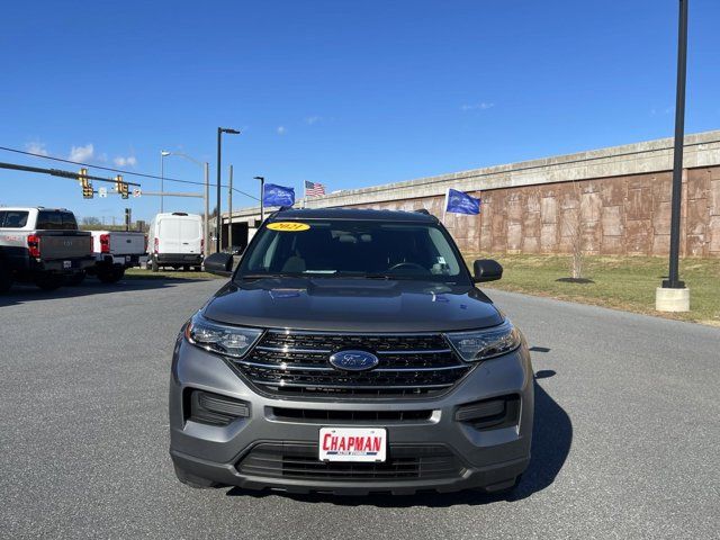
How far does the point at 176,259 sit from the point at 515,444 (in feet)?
87.3

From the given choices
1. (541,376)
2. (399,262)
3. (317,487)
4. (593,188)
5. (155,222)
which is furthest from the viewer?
(593,188)

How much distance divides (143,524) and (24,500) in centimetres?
80

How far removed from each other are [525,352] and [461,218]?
41675mm

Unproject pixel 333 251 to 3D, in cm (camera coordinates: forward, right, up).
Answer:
(455, -20, 14)

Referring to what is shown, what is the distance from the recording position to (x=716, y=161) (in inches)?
1077

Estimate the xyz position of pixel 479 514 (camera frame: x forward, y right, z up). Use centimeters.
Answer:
(327, 64, -130)

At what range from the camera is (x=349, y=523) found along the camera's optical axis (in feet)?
10.3

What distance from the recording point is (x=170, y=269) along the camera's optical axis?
3241cm

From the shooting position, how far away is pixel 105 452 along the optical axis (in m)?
4.13

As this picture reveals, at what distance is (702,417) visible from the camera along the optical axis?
5.23 m

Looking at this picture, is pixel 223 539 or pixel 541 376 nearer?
pixel 223 539

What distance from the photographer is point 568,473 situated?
389cm

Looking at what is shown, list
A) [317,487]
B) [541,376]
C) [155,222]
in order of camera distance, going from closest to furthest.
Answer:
[317,487]
[541,376]
[155,222]

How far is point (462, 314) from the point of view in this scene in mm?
3207

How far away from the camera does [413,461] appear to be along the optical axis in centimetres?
283

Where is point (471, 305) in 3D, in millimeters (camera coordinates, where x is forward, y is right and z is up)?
(3449, 626, -198)

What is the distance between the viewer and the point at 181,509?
129 inches

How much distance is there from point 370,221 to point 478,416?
223 cm

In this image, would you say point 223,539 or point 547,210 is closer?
point 223,539

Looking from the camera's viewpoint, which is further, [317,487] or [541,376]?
[541,376]

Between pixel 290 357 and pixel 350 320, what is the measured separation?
337 mm

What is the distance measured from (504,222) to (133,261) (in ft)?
83.7
